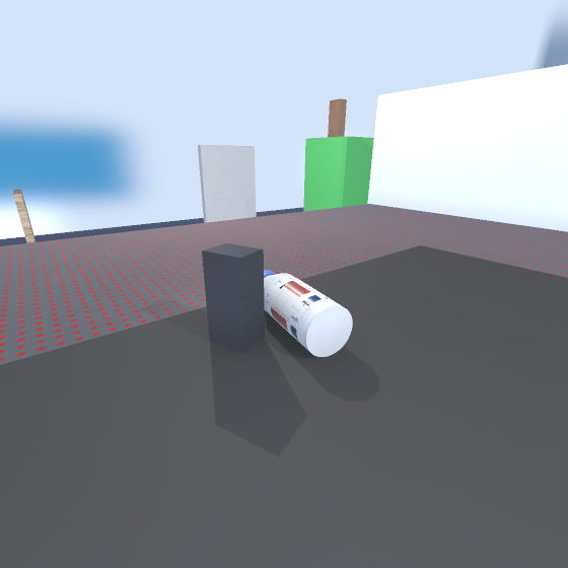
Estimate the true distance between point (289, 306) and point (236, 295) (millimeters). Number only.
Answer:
48
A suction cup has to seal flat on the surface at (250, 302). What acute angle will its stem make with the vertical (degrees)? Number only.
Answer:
90
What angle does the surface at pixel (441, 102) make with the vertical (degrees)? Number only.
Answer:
0
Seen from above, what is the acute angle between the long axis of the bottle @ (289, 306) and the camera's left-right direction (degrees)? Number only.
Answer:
62
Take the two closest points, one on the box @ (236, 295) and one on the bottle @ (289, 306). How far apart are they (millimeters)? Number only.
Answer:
12
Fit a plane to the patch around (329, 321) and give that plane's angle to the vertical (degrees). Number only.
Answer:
0
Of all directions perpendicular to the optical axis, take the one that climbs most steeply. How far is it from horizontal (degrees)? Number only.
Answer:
69
